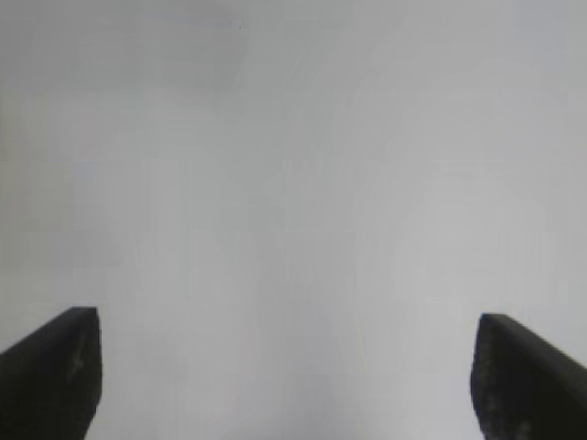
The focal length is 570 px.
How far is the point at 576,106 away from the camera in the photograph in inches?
11.94

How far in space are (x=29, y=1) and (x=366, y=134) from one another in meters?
0.185

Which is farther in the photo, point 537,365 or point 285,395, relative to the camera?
point 285,395

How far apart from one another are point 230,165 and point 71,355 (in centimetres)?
20.8

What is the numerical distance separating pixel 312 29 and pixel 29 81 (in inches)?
5.85

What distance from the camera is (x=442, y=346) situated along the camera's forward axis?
331 mm

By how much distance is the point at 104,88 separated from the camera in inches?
11.58

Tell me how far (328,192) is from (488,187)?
0.087m

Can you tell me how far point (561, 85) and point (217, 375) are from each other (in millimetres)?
247

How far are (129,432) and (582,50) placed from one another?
12.93 inches

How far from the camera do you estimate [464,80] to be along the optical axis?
299mm

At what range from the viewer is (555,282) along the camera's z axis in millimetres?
324

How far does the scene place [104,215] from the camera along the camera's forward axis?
0.309 m

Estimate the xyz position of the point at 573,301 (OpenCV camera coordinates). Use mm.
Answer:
(158, 46, 327)

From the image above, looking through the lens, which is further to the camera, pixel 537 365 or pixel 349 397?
pixel 349 397

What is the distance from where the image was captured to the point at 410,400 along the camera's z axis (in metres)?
0.338

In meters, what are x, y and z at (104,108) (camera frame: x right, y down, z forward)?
(-0.099, -0.058, 0.296)

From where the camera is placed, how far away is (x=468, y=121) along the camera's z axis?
303 millimetres

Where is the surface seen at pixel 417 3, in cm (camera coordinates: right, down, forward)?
(6.4, -11.1, 29.0)

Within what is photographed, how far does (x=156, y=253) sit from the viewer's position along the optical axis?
0.314m
